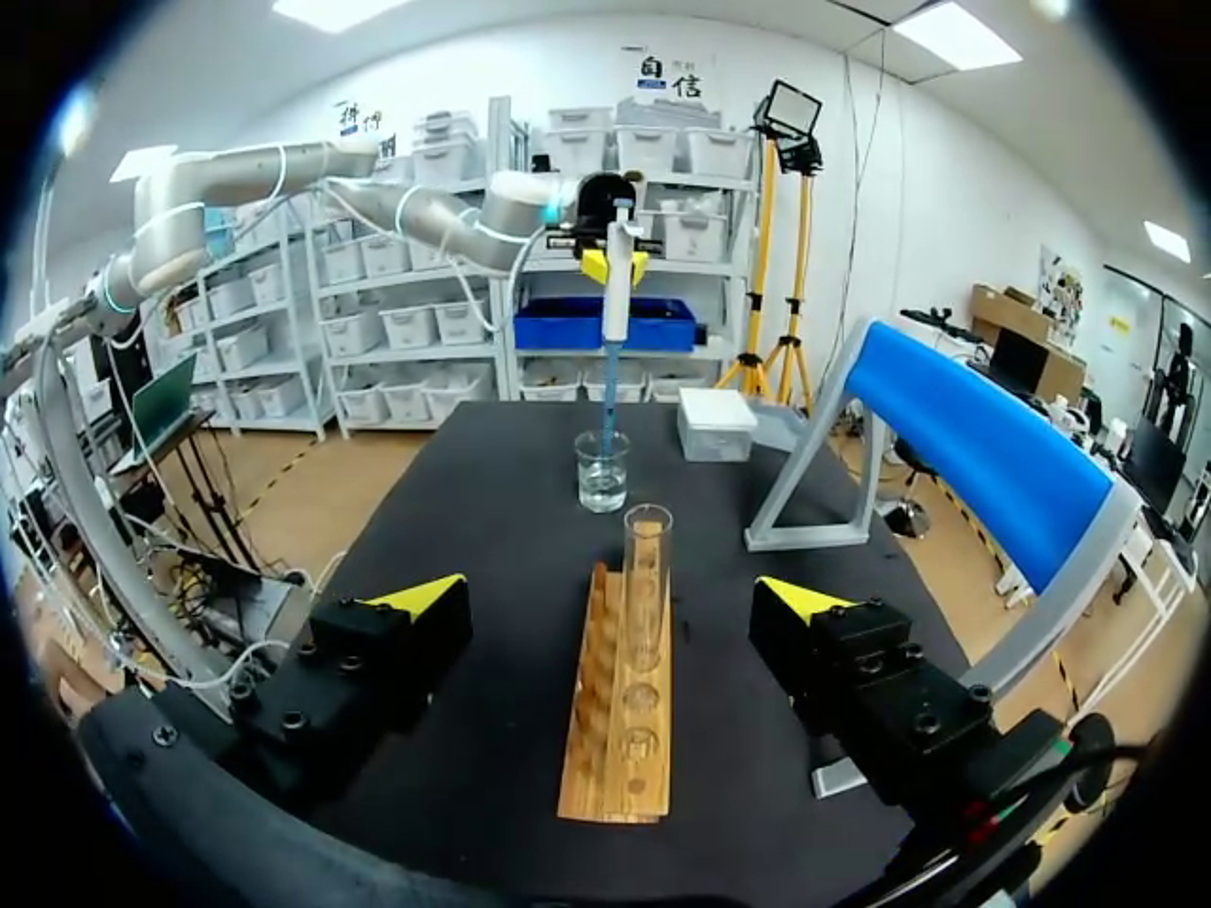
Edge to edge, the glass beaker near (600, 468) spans 5.5 cm.
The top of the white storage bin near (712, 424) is 6.6 cm above the work surface.
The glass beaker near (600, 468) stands 7.8 cm high.
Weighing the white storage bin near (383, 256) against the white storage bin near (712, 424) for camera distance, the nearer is the white storage bin near (712, 424).
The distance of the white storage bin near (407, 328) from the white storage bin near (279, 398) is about 134.7 cm.
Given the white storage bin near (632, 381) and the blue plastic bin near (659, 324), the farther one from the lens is the white storage bin.
